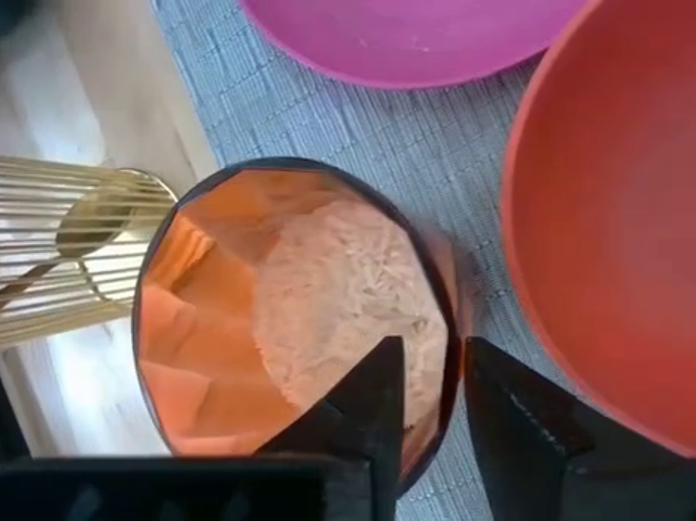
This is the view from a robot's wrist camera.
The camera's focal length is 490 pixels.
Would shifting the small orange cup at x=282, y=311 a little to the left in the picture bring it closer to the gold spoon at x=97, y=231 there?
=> yes
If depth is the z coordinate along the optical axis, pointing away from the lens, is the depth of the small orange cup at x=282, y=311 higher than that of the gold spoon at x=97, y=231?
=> no
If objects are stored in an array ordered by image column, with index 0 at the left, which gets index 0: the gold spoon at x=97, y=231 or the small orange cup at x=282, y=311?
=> the gold spoon
